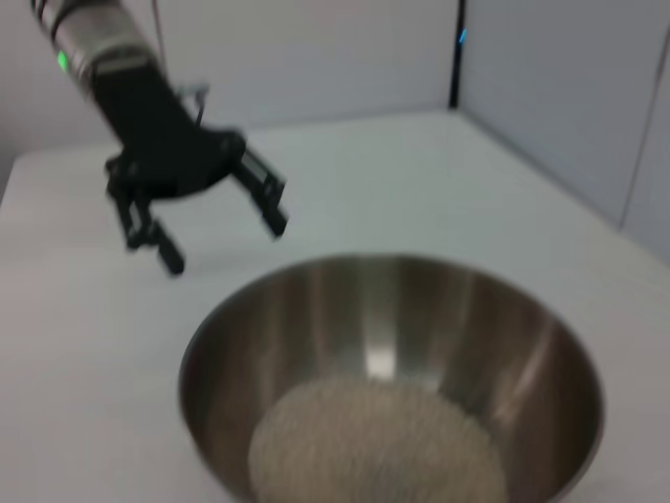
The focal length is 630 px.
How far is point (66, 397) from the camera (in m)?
0.430
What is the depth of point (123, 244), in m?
0.589
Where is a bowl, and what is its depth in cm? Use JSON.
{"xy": [443, 327], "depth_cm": 42.1}
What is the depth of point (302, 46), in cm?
80.9
